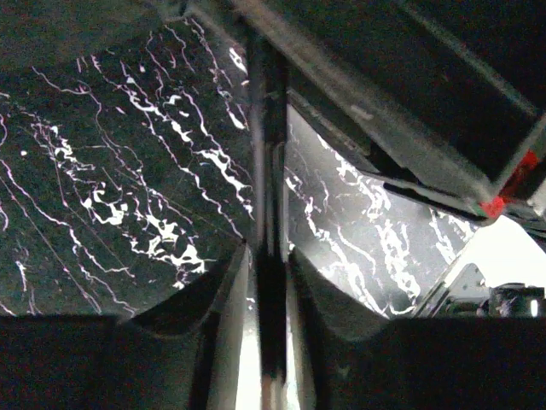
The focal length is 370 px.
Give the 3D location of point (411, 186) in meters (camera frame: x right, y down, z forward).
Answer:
(0.042, -0.006, 0.112)

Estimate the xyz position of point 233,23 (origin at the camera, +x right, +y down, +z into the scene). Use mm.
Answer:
(-9, -43, 87)

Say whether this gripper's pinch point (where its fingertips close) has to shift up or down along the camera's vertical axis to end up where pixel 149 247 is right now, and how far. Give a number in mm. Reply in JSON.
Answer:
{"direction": "down", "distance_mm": 24}

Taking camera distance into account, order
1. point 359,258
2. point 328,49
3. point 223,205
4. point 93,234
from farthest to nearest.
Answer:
point 359,258, point 223,205, point 93,234, point 328,49

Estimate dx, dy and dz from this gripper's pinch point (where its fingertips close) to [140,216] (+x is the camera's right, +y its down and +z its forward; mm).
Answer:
(-133, -7, 228)

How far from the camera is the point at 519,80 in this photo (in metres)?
0.091

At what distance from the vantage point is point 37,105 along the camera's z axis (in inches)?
14.26

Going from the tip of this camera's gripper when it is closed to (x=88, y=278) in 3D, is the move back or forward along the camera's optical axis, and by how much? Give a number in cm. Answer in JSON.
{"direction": "forward", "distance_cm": 19.4}

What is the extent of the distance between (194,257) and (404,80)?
0.338 meters

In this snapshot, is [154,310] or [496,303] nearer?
[154,310]

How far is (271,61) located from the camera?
9.0 cm

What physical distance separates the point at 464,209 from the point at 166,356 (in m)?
0.085

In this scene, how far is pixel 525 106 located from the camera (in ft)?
0.281

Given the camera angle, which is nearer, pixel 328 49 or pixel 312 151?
pixel 328 49

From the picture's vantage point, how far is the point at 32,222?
1.099 feet

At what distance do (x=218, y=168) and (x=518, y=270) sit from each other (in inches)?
20.99

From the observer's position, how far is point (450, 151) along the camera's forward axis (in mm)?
86

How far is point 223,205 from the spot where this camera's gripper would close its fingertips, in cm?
27.6

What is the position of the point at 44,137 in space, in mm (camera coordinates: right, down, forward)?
(-223, -66, 357)

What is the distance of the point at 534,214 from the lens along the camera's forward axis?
0.091 m

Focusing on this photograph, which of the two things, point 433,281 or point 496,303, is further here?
point 433,281

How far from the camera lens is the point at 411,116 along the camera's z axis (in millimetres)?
85

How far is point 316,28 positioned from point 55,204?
347 mm

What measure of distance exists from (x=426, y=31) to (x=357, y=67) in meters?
0.019

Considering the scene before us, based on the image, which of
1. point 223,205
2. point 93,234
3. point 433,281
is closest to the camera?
point 93,234

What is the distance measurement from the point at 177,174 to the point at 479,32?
35.2cm

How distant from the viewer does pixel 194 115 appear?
0.432 metres
